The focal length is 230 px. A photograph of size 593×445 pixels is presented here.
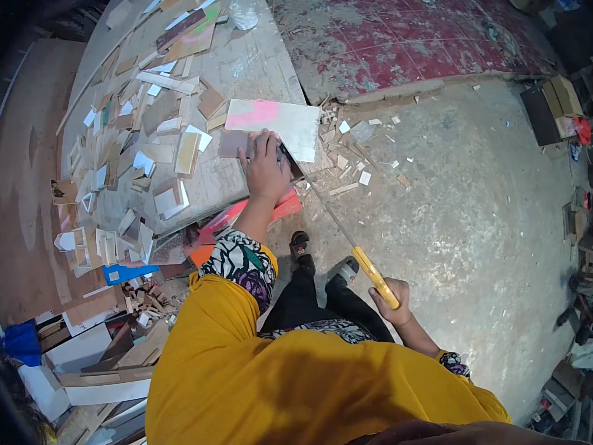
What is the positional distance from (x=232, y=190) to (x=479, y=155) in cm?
141.1

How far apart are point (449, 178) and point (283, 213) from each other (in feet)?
3.16

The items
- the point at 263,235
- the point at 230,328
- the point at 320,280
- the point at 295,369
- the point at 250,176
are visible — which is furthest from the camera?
the point at 320,280

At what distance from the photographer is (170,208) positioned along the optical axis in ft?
1.68

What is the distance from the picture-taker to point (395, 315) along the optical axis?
0.38 meters

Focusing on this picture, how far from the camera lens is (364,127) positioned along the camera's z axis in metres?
1.13

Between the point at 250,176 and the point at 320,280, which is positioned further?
the point at 320,280

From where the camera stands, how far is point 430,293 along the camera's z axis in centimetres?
114.4

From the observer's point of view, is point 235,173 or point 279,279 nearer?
point 235,173

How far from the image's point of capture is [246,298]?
30.8 centimetres

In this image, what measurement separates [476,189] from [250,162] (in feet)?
4.35

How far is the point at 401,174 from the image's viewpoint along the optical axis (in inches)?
44.25

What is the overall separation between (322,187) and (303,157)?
73.3 centimetres

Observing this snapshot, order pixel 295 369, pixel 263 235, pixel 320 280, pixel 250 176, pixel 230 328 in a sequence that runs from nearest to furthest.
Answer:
pixel 295 369 < pixel 230 328 < pixel 263 235 < pixel 250 176 < pixel 320 280

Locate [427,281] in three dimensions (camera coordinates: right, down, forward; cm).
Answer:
(76.0, 34.2, 114.7)

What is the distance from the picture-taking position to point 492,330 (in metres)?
1.09

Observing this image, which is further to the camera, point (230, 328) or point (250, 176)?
point (250, 176)

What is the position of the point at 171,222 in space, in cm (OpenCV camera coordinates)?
(-33.2, -0.3, 54.1)

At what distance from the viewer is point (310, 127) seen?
48.2 cm

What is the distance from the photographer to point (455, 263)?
1.11 metres

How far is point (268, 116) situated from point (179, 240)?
446 mm

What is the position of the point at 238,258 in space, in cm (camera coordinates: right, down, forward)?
(-9.2, 5.6, 34.8)

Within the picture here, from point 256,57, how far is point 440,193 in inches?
44.86
